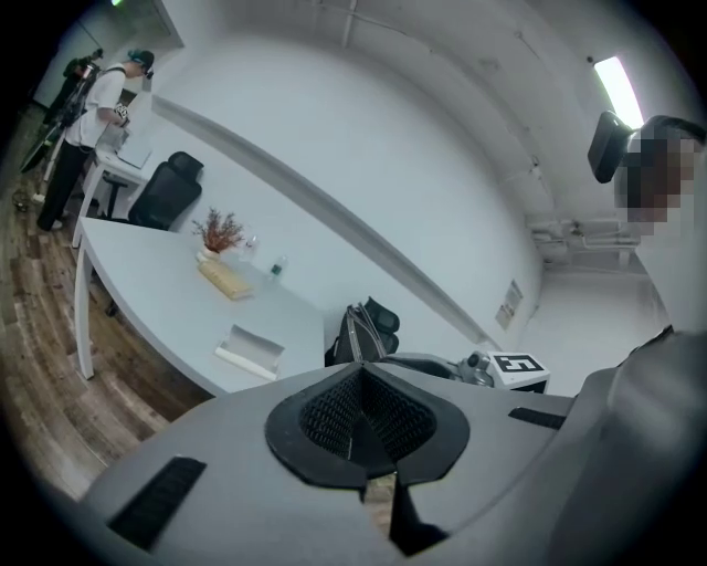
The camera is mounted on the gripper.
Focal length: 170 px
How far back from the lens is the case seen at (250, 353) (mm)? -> Roughly 392mm.
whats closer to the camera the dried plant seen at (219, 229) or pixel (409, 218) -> The dried plant seen at (219, 229) is in front.
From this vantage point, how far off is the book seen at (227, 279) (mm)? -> 591mm, roughly.
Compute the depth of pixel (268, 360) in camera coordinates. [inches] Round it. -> I'd estimate 16in.
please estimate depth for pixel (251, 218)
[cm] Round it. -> Estimated at 108cm.
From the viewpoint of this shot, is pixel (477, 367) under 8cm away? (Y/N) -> N
